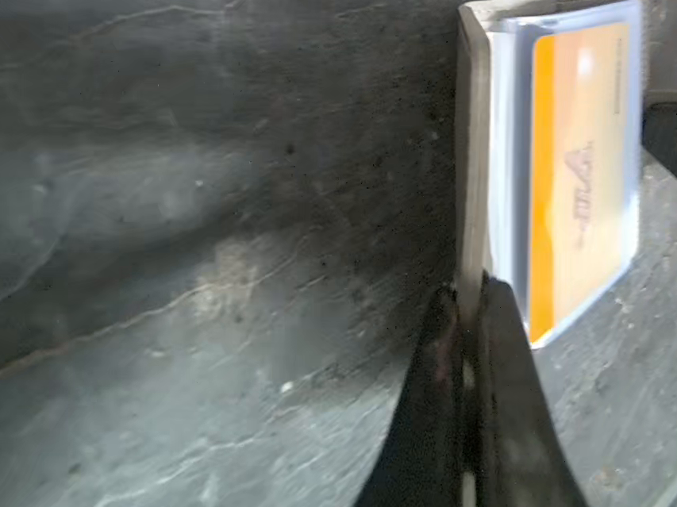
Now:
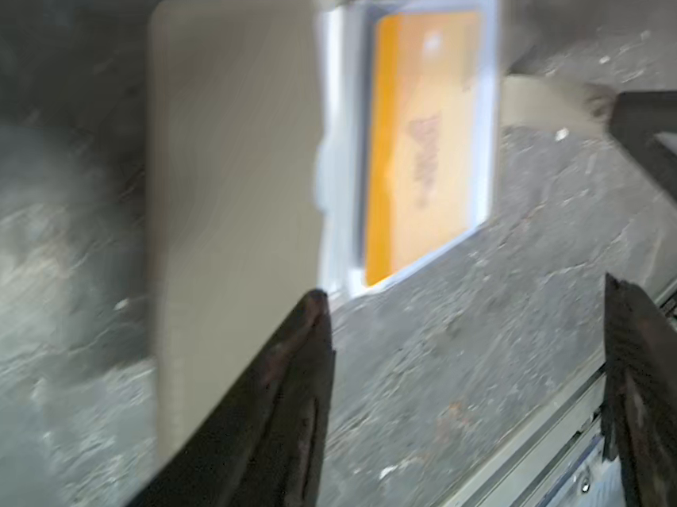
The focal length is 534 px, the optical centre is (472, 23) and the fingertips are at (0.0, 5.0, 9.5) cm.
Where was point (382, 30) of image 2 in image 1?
[538, 53]
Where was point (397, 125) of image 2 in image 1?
[555, 158]
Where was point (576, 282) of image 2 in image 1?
out of view
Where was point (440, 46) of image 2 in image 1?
[592, 67]
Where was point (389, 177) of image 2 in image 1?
[549, 216]
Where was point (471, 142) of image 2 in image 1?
[621, 173]
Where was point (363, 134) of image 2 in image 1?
[522, 170]
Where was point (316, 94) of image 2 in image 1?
[473, 131]
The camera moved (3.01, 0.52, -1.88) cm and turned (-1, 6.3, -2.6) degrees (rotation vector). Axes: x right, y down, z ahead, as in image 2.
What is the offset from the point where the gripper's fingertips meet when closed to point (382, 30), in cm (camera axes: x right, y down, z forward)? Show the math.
In image 1: (538, 53)
Lens distortion: small
With the camera's turn undone = (538, 53) rotated by (1, -6.3, 2.6) degrees = (478, 45)
Shift in x = 478 - 382 = 96 px
Pixels from centre = 478 - 472 = 6 px
Depth = (focal length * move right - pixels from centre * move ahead) / shift = (534 * 3.01 - 6 * (-1.88)) / 96 = (1607.34 - (-11.28)) / 96 = 1618.62 / 96 = 16.9 cm
Right of the camera = (x - centre x) * depth / focal length = (382 - 472) * 16.9 / 534 = -2.8 cm
Down from the camera = (y - centre y) * depth / focal length = (30 - 23) * 16.9 / 534 = 0.2 cm
From the fingertips = (right, down, depth) - fingertips = (-2.8, 0.2, 16.9) - (0.0, 5.0, 9.5) = (-2.8, -4.8, 7.4) cm
Is that point where the fingertips would close? no
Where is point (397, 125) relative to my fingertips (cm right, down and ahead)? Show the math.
In image 1: (555, 158)
Lens distortion: small
With the camera's turn undone = (555, 158) rotated by (1, -6.3, 2.6) degrees = (490, 149)
Shift in x = 490 - 397 = 93 px
Pixels from centre = 490 - 472 = 18 px
Depth = (focal length * move right - pixels from centre * move ahead) / shift = (534 * 3.01 - 18 * (-1.88)) / 93 = (1607.34 - (-33.84)) / 93 = 1641.18 / 93 = 17.6 cm
Right of the camera ≈ -2.5 cm
Down from the camera ≈ 3.2 cm
From the fingertips = (right, down, depth) - fingertips = (-2.5, 3.2, 17.6) - (0.0, 5.0, 9.5) = (-2.5, -1.8, 8.1) cm
Is that point where the fingertips would close? no
